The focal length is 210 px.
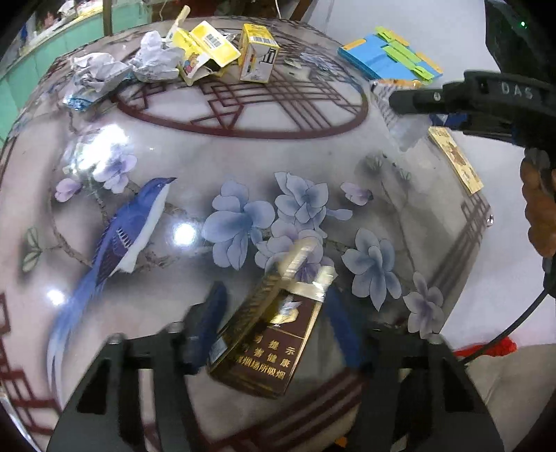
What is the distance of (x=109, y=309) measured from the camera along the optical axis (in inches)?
3.96

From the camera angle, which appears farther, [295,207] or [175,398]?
[295,207]

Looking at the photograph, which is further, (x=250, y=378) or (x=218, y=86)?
(x=218, y=86)

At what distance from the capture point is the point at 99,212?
122 millimetres

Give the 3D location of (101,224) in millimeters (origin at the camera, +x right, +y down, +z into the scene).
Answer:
(-126, -3, 119)

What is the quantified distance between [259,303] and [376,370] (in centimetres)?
7.3

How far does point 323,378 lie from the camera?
0.118 m

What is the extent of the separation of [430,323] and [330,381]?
12.5 cm

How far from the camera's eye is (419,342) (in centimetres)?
6.0

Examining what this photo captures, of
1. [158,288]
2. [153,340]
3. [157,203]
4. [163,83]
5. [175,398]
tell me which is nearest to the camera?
[175,398]

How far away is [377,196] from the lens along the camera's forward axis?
0.647 feet

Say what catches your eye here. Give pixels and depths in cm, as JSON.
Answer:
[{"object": "open brown-and-gold cardboard cigarette pack", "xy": [267, 344], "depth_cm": 10.2}, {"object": "glossy bird-and-flower painted round table", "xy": [243, 146], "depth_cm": 17.7}]

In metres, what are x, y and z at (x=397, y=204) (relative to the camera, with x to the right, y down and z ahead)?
(0.134, -0.026, 0.202)

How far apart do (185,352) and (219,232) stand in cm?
8.9

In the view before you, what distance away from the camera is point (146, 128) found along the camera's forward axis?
160 mm

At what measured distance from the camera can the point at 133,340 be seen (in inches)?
2.56

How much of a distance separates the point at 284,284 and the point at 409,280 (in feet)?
0.438

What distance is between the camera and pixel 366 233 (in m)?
0.174
